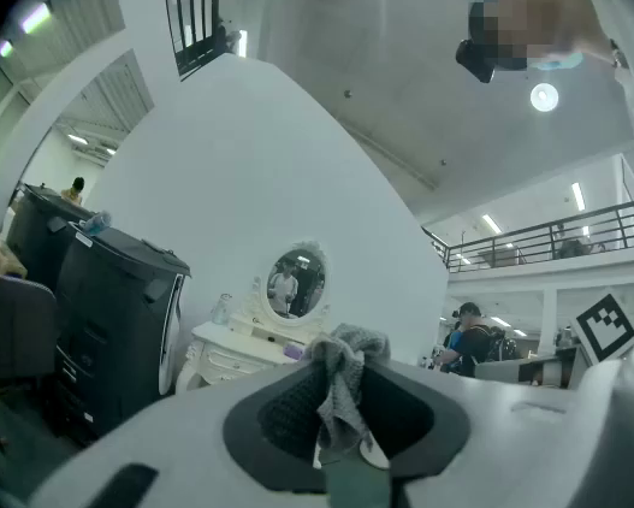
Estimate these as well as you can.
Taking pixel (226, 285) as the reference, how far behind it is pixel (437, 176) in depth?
317cm

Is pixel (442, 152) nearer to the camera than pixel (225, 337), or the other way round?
Pixel (225, 337)

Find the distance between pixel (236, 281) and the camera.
129cm

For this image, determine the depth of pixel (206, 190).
135cm

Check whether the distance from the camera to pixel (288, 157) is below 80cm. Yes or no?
No

